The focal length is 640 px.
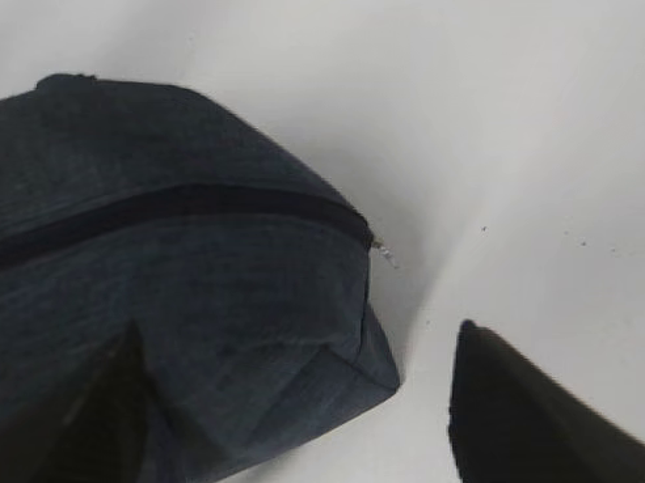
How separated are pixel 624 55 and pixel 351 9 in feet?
0.559

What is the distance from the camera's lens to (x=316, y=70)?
42.4 cm

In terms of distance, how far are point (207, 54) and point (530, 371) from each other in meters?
0.395

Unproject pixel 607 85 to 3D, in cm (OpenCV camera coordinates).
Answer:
(16.2, -8.9, 37.3)

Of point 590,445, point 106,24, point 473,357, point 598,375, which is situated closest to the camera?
point 590,445

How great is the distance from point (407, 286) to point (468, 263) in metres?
0.036

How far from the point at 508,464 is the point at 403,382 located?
0.837ft

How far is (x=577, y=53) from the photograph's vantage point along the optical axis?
1.260 feet

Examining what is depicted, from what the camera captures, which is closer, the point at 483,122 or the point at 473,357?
the point at 473,357

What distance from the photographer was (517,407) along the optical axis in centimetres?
9.2

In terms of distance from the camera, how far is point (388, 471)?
0.335 m

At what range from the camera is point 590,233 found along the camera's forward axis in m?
0.347

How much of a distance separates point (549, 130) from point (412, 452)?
195 millimetres

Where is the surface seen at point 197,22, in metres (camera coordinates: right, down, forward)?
(-0.090, -0.158, 0.460)

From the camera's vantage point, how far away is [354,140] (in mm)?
401

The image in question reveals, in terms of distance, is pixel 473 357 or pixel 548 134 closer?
pixel 473 357

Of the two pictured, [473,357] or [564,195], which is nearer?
[473,357]

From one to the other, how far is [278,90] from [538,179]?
17.5 centimetres

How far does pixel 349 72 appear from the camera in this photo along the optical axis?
0.418 metres

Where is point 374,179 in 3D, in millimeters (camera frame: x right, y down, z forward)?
(31, -37, 388)

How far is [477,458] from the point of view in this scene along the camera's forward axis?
0.354 feet

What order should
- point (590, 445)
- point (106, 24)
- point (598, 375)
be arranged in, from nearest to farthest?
point (590, 445), point (598, 375), point (106, 24)

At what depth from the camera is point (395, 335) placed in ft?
1.165
